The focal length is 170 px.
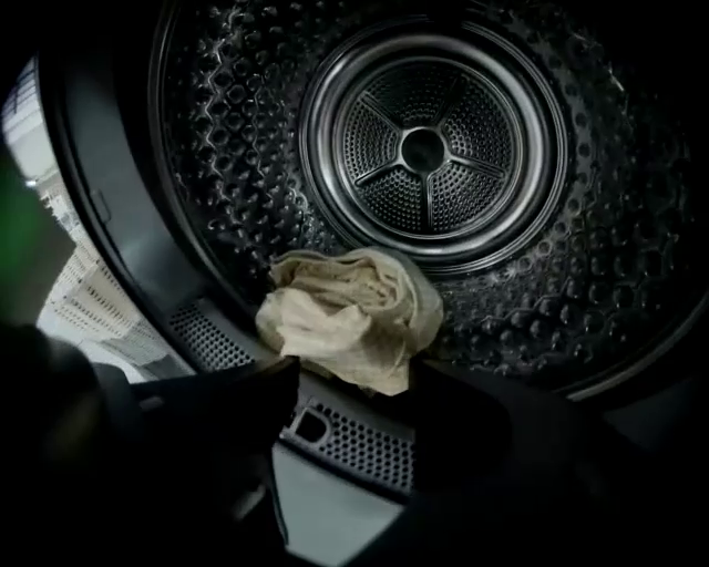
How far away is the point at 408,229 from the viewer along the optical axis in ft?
1.23

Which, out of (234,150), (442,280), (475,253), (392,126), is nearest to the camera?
(234,150)

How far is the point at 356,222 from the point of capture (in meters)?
0.40

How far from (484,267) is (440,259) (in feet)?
0.34

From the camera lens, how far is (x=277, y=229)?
0.32 metres

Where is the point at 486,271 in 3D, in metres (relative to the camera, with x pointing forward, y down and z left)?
(0.315, -0.014, -0.309)

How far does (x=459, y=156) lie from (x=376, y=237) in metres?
0.25

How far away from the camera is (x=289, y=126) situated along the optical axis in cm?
27.3

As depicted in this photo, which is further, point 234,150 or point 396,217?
point 396,217

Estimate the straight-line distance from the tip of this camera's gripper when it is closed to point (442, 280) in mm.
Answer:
355

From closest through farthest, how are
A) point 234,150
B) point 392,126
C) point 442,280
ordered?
point 234,150, point 392,126, point 442,280

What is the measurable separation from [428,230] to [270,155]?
14.74 inches

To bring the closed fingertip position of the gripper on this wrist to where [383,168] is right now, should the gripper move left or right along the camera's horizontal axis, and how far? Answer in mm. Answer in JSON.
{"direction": "right", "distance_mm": 82}

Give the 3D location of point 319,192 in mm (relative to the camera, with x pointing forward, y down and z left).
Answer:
(379, -210, 73)

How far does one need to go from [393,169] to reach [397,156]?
29mm

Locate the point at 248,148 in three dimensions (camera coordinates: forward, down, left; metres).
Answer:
(0.223, -0.227, 0.177)

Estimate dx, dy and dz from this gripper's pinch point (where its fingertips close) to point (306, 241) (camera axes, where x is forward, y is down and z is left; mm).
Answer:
(265, -136, 92)

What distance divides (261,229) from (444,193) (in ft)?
1.25

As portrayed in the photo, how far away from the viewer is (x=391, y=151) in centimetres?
29.9

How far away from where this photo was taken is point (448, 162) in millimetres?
268

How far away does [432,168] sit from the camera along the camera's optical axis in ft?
0.95

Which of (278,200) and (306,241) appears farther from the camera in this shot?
(306,241)

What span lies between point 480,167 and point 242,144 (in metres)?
0.44

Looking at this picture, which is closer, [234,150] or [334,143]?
[234,150]

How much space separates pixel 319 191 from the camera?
0.38 metres

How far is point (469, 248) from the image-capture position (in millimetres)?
322
